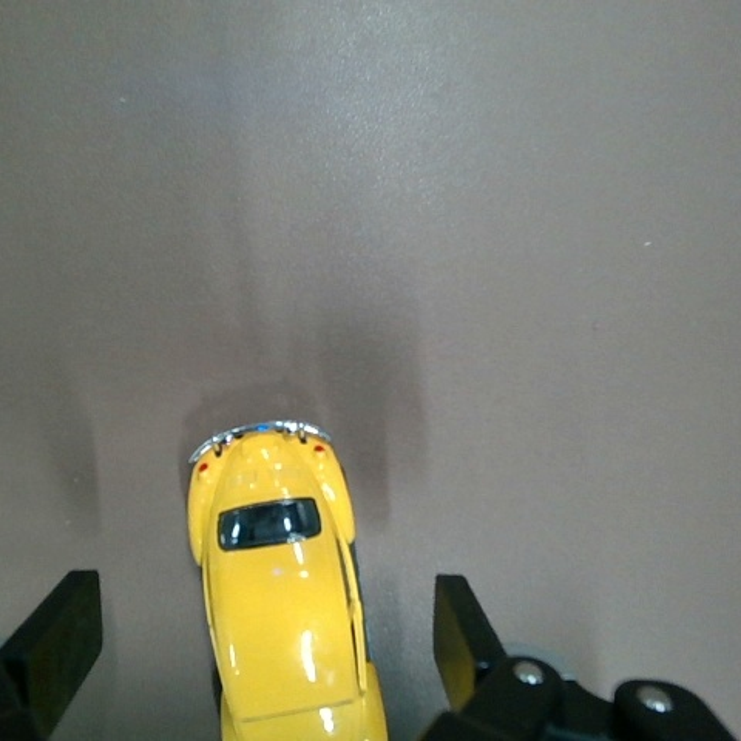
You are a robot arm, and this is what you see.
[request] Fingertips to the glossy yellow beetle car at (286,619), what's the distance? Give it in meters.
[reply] 0.016
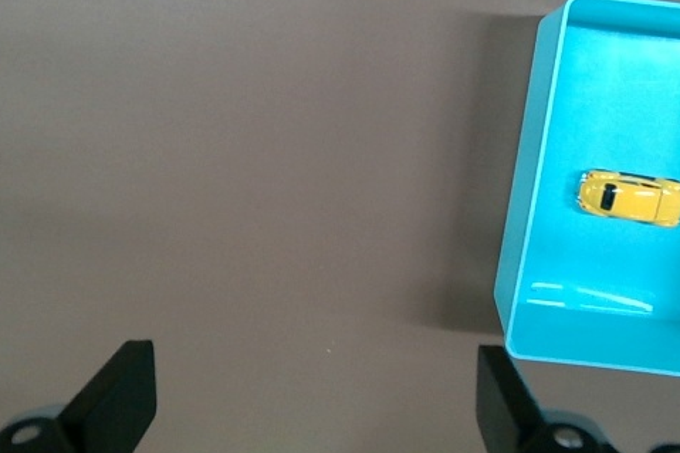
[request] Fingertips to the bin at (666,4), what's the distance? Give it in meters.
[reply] 0.416
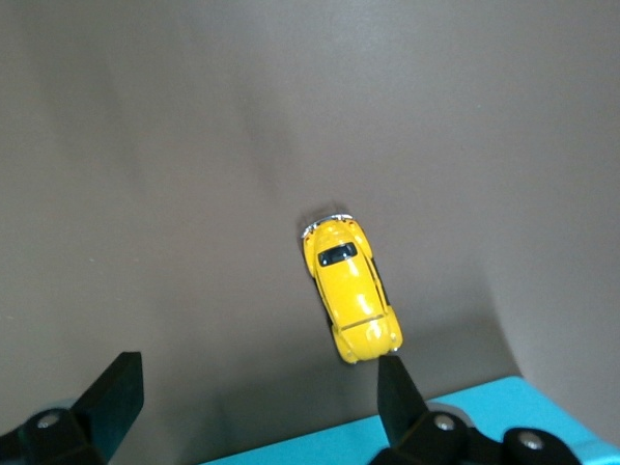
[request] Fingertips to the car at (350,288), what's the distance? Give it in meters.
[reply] 0.115
